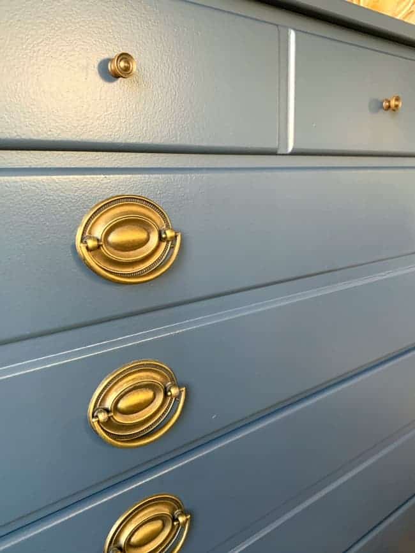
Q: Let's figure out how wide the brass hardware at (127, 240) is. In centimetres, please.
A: 7
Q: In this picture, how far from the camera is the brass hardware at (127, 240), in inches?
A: 17
